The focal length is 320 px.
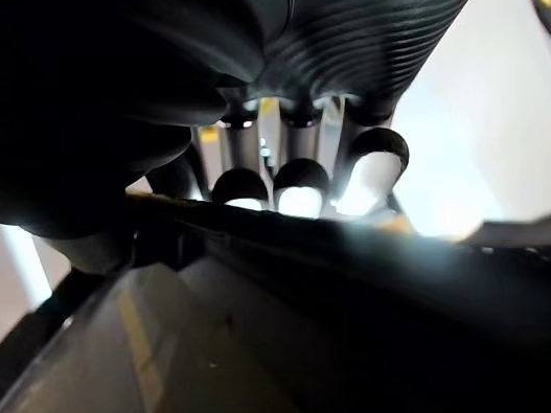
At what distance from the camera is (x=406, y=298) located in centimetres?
5.5

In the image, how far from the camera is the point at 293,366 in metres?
0.07

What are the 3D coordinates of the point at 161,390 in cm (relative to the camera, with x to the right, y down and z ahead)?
(-3.2, 5.2, 8.5)

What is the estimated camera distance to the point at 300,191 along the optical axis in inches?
4.89

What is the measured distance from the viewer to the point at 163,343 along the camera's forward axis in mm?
85

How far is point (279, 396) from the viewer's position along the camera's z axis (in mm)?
68

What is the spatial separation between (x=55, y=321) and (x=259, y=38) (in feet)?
0.42

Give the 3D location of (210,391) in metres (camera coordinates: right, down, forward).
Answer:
(-0.017, 0.048, 0.079)

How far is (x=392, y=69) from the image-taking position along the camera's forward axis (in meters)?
0.08

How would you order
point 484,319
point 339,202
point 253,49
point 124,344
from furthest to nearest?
point 339,202, point 124,344, point 253,49, point 484,319

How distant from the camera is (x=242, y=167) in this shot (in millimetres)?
129

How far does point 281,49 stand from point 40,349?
139 millimetres

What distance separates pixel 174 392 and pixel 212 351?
24mm

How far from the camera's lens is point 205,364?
0.08 metres

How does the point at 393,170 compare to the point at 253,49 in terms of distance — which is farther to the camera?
the point at 393,170

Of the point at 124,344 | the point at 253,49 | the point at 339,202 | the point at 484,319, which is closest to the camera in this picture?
the point at 484,319

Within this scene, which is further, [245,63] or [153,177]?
[153,177]

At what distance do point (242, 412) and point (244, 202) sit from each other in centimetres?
7.0

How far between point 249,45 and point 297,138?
0.217ft

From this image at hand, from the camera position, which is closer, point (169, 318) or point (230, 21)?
point (230, 21)

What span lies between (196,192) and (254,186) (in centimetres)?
2.4

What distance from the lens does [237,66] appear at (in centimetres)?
6.3

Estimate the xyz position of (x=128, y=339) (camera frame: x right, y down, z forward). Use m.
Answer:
(-0.046, 0.042, 0.094)
